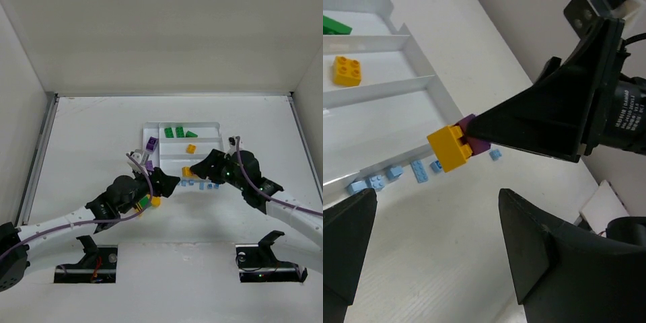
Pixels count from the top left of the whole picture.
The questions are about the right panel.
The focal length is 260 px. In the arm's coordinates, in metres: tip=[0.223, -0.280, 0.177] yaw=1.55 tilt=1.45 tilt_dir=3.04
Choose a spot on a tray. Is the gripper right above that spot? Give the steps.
Tray: at (335, 134)
Going straight down, the gripper lands at: (358, 252)
Gap right in the image ≈ -0.052 m
Gap up in the image ≈ 0.131 m
Image right, in the arm's axes = (cos(yaw), sin(yaw)) = (cos(1.55), sin(1.55)) = (0.021, 1.000)
Image up, in the arm's axes = (-sin(yaw), cos(yaw)) = (-1.000, 0.021)
Move = gap right * image right + gap up * image up = -0.052 * (0.021, 1.000) + 0.131 * (-1.000, 0.021) = (-0.132, -0.049) m
New position = tip + move = (0.223, -0.280) + (-0.132, -0.049) = (0.091, -0.329) m
Length of the move = sqrt((-0.132)^2 + (-0.049)^2) = 0.141 m
Lined up (within 0.02 m)? 0.141 >= 0.02, so no
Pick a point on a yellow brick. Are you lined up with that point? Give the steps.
Yellow brick: at (449, 148)
Going straight down, the gripper lands at: (358, 252)
Gap right in the image ≈ 0.019 m
Gap up in the image ≈ 0.049 m
Image right, in the arm's axes = (cos(yaw), sin(yaw)) = (cos(1.55), sin(1.55)) = (0.021, 1.000)
Image up, in the arm's axes = (-sin(yaw), cos(yaw)) = (-1.000, 0.021)
Move = gap right * image right + gap up * image up = 0.019 * (0.021, 1.000) + 0.049 * (-1.000, 0.021) = (-0.049, 0.020) m
New position = tip + move = (0.223, -0.280) + (-0.049, 0.020) = (0.174, -0.260) m
Length of the move = sqrt((-0.049)^2 + 0.020^2) = 0.053 m
Lined up (within 0.02 m)? 0.053 >= 0.02, so no
